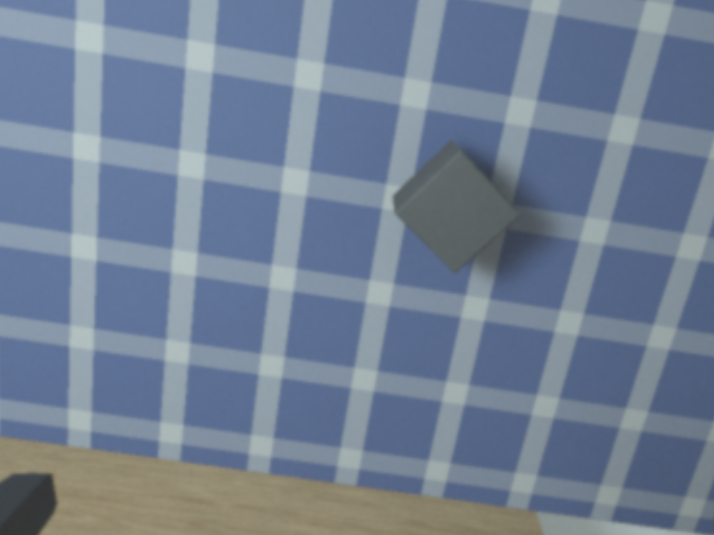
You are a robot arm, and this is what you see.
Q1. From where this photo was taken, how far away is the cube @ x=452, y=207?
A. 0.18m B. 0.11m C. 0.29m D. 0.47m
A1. C

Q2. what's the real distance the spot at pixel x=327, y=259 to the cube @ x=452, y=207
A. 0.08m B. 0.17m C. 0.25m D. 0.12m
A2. A

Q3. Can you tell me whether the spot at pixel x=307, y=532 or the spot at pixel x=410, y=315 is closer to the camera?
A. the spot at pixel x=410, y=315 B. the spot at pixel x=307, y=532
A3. A

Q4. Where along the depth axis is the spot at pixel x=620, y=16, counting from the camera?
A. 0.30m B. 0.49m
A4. A

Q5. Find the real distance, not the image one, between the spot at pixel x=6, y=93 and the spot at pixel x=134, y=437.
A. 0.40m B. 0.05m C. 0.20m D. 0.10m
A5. C

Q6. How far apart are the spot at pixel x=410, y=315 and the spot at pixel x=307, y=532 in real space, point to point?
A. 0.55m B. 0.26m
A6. A

